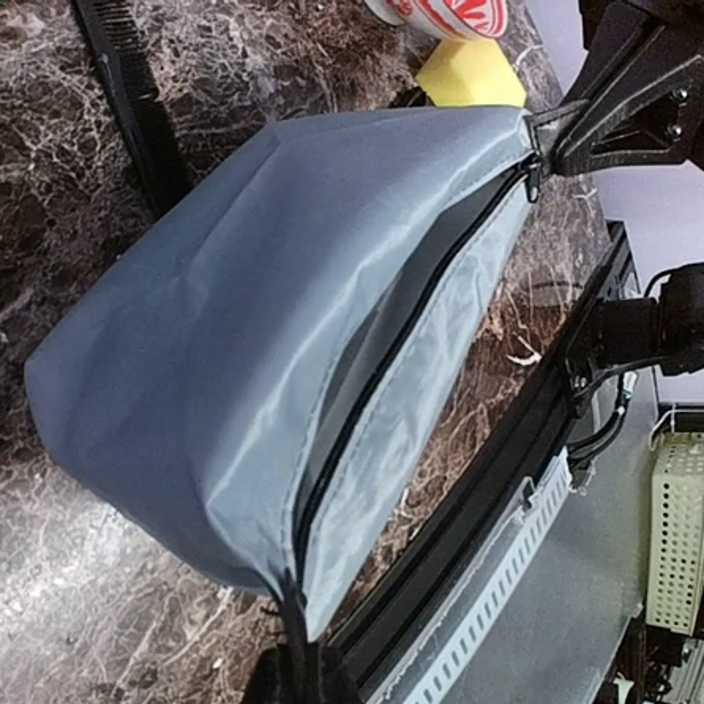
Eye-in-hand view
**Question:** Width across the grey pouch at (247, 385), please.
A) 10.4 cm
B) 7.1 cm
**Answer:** A) 10.4 cm

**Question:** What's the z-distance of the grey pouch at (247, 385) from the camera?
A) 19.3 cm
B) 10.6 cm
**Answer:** B) 10.6 cm

